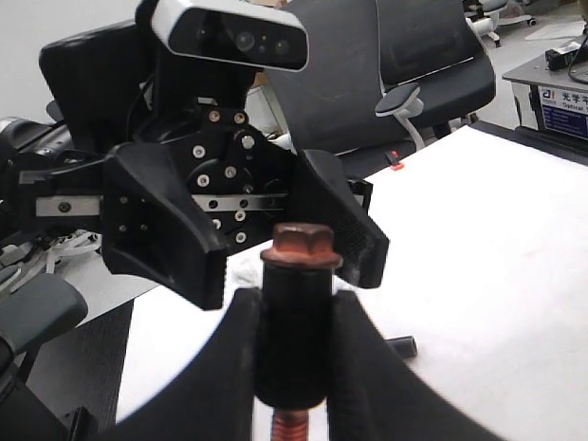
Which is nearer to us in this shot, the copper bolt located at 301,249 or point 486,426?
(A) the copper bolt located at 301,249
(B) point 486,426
(A) the copper bolt located at 301,249

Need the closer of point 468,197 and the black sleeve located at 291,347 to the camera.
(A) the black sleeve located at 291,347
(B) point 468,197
(A) the black sleeve located at 291,347

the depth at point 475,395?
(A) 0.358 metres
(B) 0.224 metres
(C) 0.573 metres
(A) 0.358 metres

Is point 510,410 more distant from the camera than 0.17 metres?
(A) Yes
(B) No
(A) Yes

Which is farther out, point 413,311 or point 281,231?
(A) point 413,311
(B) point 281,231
(A) point 413,311

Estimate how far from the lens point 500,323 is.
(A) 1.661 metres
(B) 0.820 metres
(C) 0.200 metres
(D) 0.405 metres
(D) 0.405 metres

